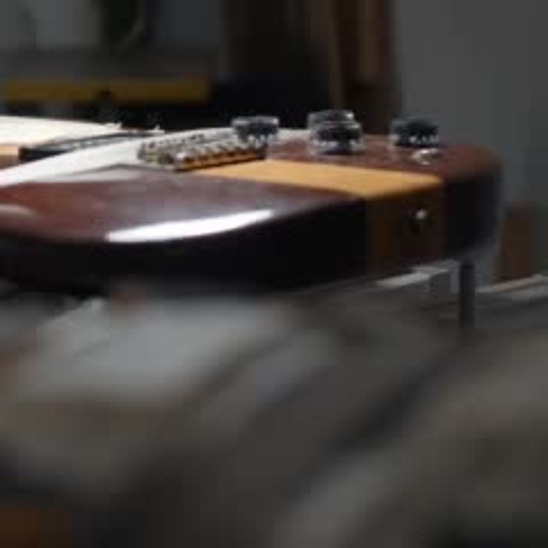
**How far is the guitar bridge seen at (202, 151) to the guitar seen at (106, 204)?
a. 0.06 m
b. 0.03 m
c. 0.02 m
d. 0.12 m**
d.

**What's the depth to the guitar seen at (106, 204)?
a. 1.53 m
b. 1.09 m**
a.

